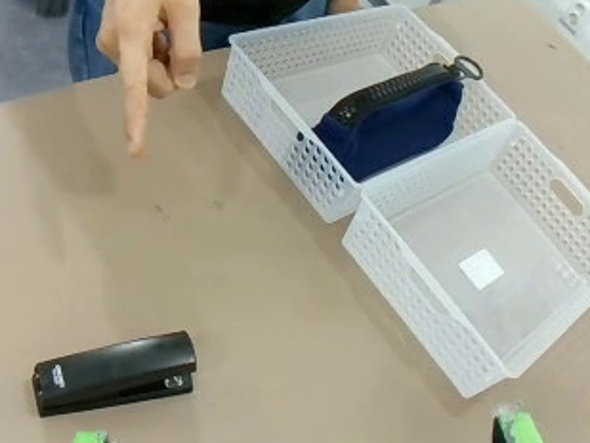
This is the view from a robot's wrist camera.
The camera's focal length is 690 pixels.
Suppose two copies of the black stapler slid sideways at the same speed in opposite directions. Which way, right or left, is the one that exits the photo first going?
Left.
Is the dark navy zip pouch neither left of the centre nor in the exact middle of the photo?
Yes.
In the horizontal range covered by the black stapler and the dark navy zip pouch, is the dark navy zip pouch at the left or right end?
Right.
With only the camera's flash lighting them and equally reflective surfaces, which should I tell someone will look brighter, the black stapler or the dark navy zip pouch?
The black stapler.
